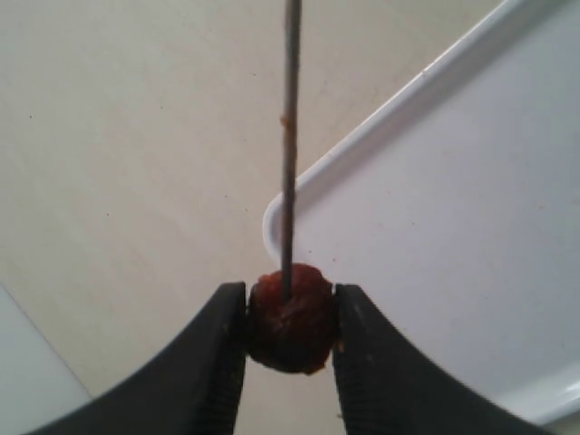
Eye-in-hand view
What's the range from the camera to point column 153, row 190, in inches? 13.4
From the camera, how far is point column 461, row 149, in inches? 9.7
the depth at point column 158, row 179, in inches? 13.3
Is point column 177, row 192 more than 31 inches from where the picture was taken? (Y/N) N
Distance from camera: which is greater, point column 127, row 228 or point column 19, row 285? point column 19, row 285
